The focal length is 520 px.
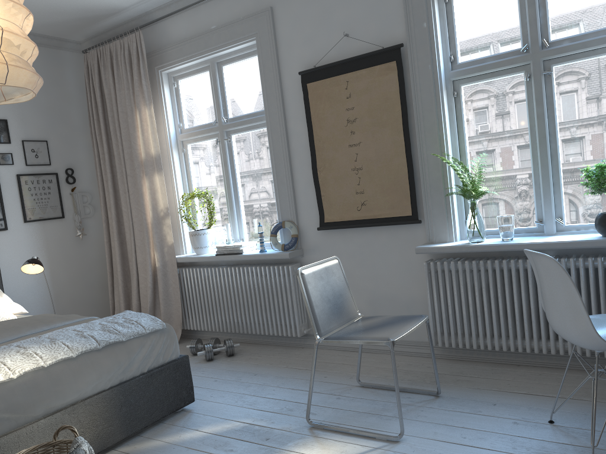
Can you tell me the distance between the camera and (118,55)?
447cm

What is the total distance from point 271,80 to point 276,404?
2.30 metres

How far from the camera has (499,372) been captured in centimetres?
306

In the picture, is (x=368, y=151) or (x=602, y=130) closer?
(x=602, y=130)

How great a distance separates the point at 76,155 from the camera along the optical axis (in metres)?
4.93

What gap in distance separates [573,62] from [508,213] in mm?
913

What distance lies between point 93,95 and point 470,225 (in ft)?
11.5

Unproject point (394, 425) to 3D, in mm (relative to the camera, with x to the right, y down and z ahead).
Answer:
(443, 916, 2544)

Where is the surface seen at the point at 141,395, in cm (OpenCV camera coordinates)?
(-85, 84, 276)

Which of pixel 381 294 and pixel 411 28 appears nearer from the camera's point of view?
pixel 411 28

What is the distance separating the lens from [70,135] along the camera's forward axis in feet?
16.0

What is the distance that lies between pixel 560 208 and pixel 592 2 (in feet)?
3.69

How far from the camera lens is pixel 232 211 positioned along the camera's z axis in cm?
439

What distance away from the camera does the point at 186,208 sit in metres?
4.58

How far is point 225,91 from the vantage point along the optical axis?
4.29 meters

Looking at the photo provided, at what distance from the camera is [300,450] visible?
2.41 metres

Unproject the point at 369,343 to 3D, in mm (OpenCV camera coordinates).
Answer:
(308, 494, 2429)

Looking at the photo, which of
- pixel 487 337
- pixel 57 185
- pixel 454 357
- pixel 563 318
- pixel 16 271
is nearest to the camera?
pixel 563 318

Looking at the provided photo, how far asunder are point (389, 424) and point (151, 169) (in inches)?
115

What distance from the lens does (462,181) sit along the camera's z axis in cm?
311

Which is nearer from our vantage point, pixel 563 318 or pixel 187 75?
pixel 563 318

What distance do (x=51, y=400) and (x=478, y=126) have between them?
277 cm

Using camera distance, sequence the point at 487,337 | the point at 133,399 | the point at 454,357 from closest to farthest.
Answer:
1. the point at 133,399
2. the point at 487,337
3. the point at 454,357
